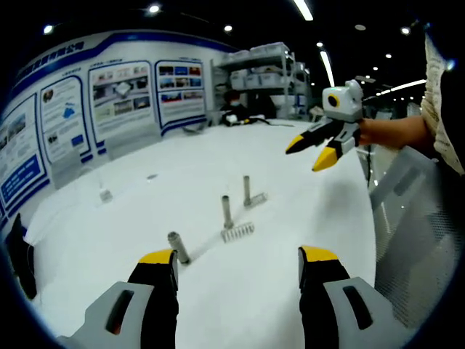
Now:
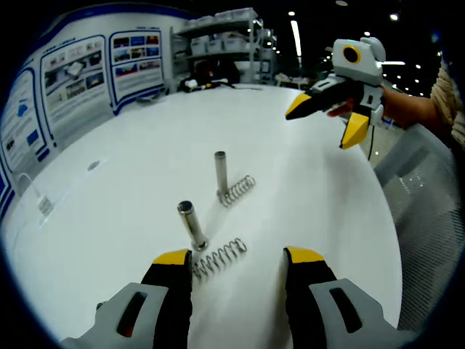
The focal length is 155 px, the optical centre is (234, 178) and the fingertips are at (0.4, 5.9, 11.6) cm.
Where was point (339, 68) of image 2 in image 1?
[327, 112]
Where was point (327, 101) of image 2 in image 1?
[318, 138]
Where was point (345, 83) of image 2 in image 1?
[332, 122]
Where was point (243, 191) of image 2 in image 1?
[259, 201]
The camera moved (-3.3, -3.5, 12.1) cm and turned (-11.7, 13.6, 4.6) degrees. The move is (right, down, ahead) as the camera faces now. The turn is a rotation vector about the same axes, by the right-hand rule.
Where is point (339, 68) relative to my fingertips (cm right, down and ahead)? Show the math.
Match in image 1: (327, 112)
Lens distortion: too large to triangulate
Depth by eye ≈ 14.2 cm
Right of the camera ≈ 15.3 cm
Down from the camera ≈ -15.9 cm
From the fingertips = (right, down, depth) - fingertips = (15.3, -15.9, 14.2) - (0.4, 5.9, 11.6) = (14.9, -21.8, 2.6) cm
Is that point where the fingertips would close? no
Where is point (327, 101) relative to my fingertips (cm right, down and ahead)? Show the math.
Match in image 1: (318, 138)
Lens distortion: too large to triangulate
Depth by eye ≈ 16.6 cm
Right of the camera ≈ 12.8 cm
Down from the camera ≈ -10.6 cm
From the fingertips = (right, down, depth) - fingertips = (12.8, -10.6, 16.6) - (0.4, 5.9, 11.6) = (12.4, -16.5, 5.0) cm
Is that point where the fingertips would close? no
